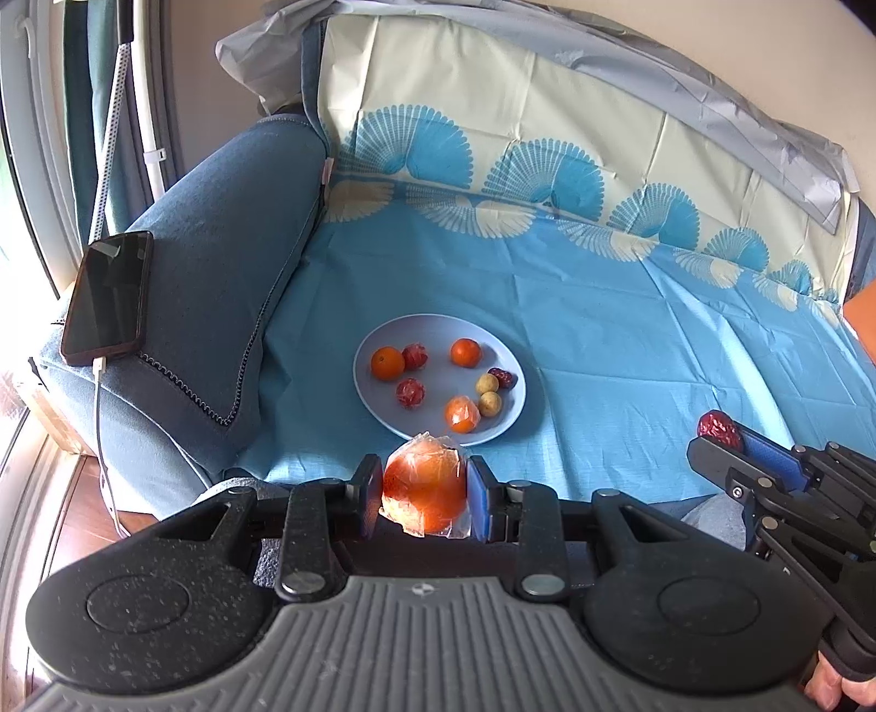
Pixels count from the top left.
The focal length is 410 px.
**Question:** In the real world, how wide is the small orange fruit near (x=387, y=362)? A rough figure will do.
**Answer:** 4 centimetres.

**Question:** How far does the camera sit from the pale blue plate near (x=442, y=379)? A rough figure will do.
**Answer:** 47 centimetres.

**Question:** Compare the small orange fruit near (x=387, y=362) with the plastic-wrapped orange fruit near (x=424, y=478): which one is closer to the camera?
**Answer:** The plastic-wrapped orange fruit.

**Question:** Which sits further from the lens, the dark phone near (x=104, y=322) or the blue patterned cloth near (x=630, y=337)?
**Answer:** The blue patterned cloth.

